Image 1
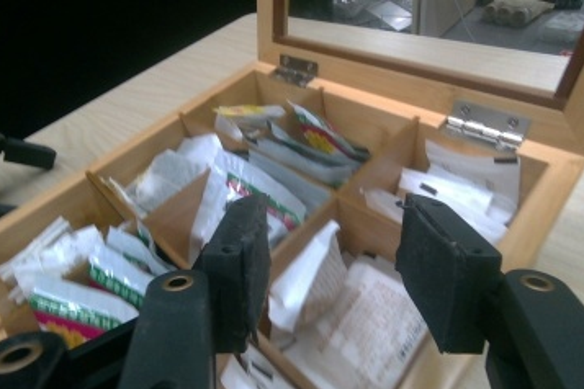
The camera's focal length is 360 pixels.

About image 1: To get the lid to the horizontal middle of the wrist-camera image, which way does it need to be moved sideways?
Left

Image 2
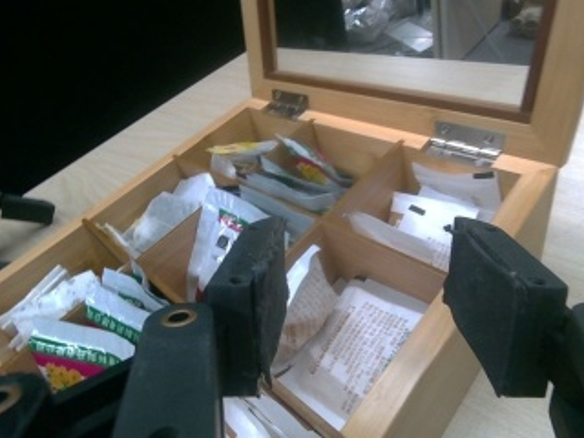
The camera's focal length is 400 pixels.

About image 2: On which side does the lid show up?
Right

